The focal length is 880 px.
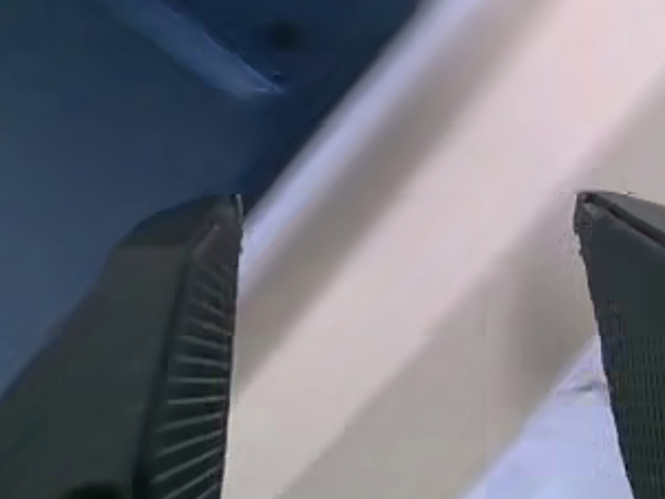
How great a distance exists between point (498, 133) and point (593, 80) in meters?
0.020

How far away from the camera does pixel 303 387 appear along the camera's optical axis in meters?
0.156

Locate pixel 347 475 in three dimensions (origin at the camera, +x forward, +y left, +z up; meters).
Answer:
(0.152, -0.003, -0.038)

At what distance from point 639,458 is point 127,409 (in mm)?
51

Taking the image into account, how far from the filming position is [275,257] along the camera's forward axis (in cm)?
15.8

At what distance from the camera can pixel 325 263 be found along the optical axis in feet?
0.517

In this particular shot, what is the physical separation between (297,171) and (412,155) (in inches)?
0.83

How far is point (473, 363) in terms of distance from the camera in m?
0.152

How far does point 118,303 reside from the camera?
7.3 centimetres

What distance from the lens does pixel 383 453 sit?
152mm

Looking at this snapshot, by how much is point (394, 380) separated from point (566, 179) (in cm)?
4.7

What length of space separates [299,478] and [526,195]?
63 mm

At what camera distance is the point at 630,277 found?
0.292ft

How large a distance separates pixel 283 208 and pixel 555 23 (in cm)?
6.1

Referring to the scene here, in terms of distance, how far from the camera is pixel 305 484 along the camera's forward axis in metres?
0.153

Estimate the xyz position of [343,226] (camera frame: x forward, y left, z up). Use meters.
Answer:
(0.158, -0.002, 0.004)

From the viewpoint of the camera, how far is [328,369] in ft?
0.511

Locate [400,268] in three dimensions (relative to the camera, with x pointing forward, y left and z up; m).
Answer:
(0.156, -0.012, -0.003)
